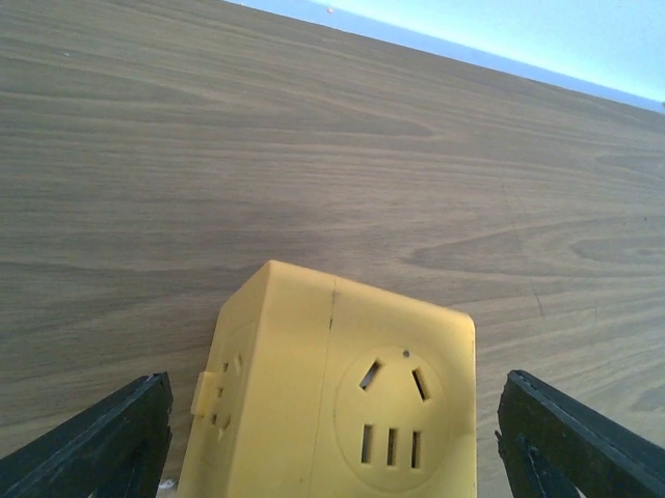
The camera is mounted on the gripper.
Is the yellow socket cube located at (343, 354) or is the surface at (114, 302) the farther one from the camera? Looks like the surface at (114, 302).
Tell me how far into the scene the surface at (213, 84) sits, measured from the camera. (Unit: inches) Its depth is about 6.6 inches.
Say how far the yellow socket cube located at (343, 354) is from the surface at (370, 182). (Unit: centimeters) Looks like 11.4 centimeters.
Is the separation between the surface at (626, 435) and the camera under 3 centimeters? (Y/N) N.
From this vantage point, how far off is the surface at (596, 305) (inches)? 9.2 inches from the camera.
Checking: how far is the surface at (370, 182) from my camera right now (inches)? It's 7.4 inches away.
